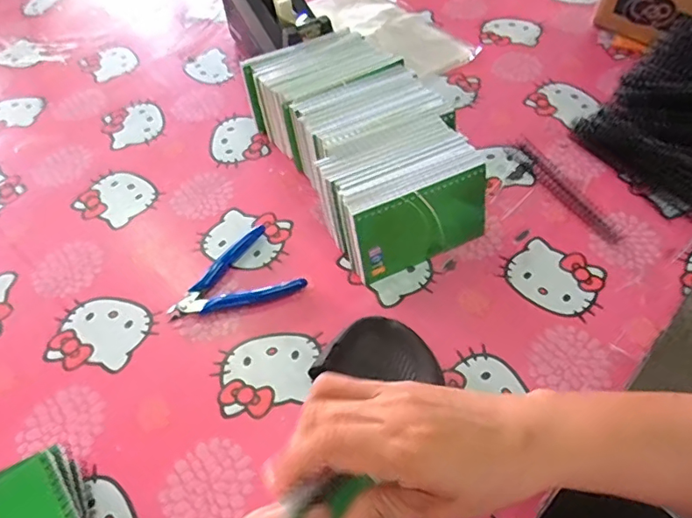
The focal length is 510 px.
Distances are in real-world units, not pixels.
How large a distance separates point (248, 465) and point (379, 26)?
24.27 inches

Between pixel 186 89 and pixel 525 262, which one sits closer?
pixel 525 262

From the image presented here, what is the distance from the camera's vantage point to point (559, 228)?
49.9 cm

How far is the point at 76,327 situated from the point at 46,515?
0.17 metres

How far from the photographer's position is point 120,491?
0.37 meters

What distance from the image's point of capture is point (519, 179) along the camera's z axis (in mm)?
540

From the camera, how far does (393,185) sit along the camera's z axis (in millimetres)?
440

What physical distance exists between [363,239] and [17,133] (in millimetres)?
482

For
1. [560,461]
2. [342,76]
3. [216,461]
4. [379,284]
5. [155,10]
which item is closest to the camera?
[560,461]

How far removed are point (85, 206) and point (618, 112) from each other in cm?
59.0

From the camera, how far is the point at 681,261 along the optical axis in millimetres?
471

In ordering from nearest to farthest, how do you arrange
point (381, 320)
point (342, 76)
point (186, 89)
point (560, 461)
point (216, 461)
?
point (560, 461) → point (216, 461) → point (381, 320) → point (342, 76) → point (186, 89)

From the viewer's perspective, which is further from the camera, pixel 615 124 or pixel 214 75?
pixel 214 75

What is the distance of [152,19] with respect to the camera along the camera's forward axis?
2.565 feet

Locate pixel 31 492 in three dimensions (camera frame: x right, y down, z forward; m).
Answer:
(-0.210, 0.156, 0.341)

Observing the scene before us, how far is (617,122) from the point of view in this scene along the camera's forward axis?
54.9 cm

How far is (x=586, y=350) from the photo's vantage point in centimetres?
42.3

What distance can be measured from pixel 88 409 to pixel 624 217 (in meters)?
0.52

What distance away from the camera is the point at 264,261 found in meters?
0.49

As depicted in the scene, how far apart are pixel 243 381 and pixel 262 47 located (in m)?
0.42

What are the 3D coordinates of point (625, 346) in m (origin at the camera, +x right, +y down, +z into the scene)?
(0.232, 0.072, 0.423)

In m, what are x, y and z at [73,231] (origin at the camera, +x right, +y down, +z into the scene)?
(-0.281, -0.028, 0.525)

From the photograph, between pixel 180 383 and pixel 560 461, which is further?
pixel 180 383
